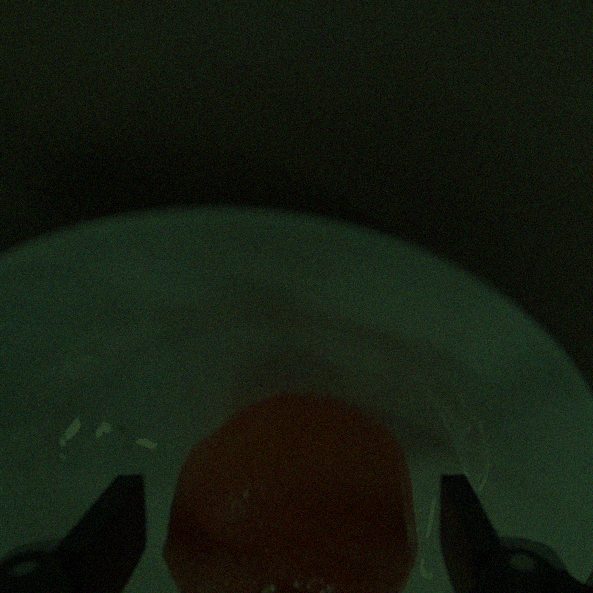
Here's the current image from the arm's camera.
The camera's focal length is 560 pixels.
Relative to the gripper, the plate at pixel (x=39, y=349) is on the left.
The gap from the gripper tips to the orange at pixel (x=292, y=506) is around 3.1 cm.
